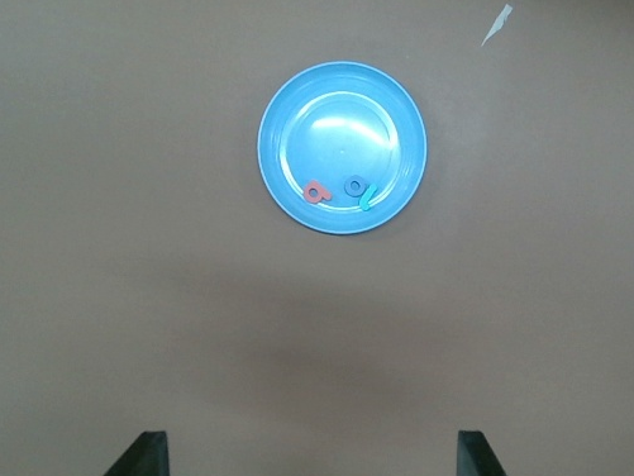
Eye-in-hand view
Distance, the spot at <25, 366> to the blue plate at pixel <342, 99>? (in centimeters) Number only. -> 54.1
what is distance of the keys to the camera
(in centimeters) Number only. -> Can't see any keys.
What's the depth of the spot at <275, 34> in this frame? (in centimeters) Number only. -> 58.9
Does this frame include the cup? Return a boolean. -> False
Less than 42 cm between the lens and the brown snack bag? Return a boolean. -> No brown snack bag in this image.
